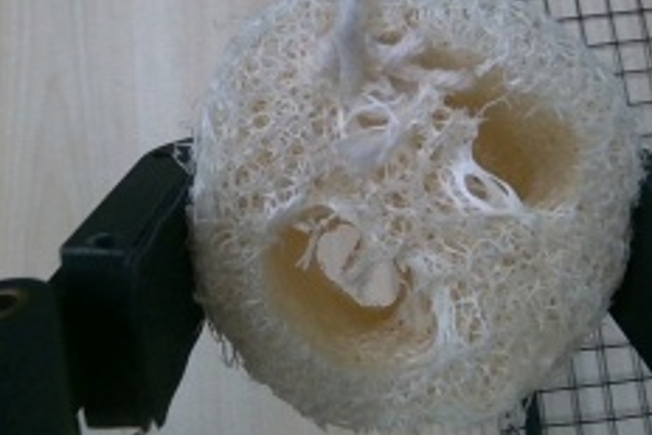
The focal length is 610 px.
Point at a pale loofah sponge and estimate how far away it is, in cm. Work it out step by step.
Pixel: (420, 169)
Endpoints: (196, 153), (624, 258)
Apparent size = √((624 - 196)² + (258 - 153)²) = 441 px
True size ≈ 5.0 cm
Depth = focal length · true size / apparent size = 610 · 5.0 / 441 = 6.9 cm
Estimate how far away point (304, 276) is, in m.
0.07
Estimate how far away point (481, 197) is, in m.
0.07
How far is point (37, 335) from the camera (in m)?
0.06
